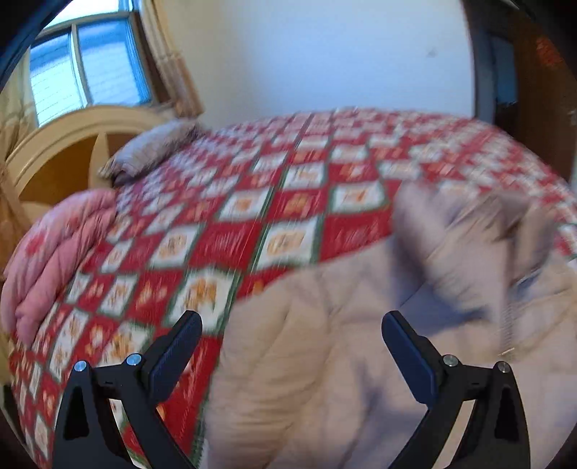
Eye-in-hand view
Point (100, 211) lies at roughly 19.3 inches from the camera.
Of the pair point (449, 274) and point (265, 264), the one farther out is point (265, 264).
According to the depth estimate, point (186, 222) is 15.5 inches from the camera.
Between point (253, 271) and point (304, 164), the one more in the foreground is point (253, 271).
